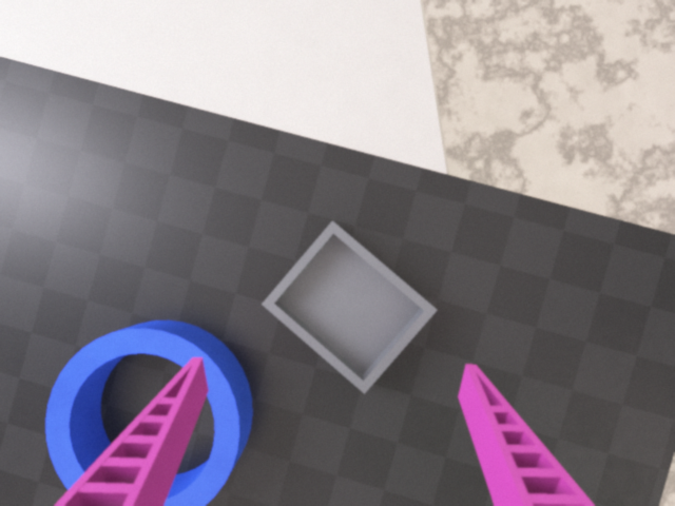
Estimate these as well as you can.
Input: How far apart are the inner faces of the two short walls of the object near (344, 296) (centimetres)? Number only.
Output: 6
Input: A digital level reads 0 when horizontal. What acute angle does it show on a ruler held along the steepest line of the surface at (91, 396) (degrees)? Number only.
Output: 90
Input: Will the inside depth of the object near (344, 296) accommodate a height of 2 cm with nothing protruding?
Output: nope
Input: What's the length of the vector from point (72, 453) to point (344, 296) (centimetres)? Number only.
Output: 16
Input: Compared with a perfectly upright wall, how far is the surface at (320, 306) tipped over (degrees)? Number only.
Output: 90
